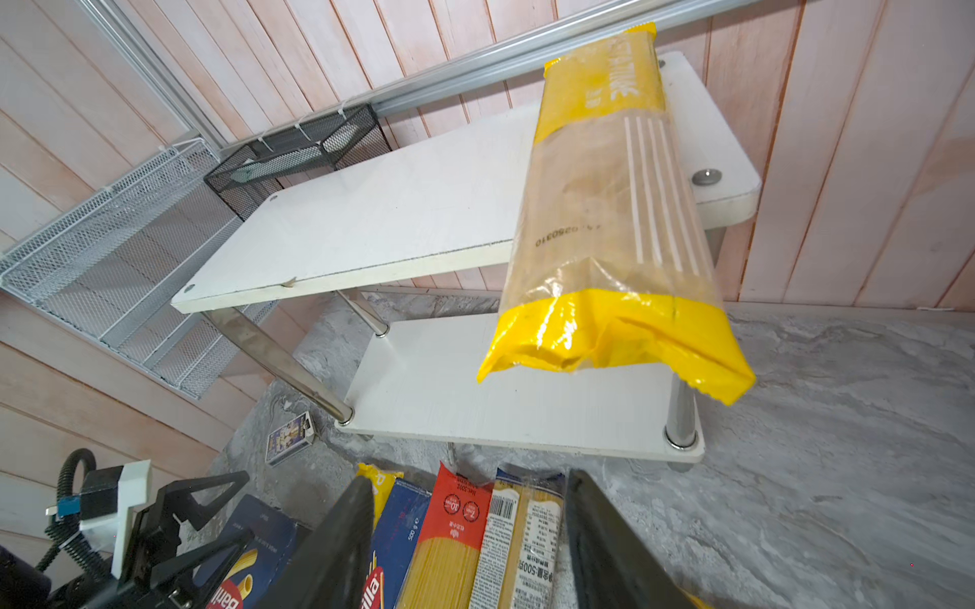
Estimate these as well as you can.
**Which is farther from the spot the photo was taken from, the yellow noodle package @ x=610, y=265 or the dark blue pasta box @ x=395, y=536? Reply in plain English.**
The dark blue pasta box lies farther out.

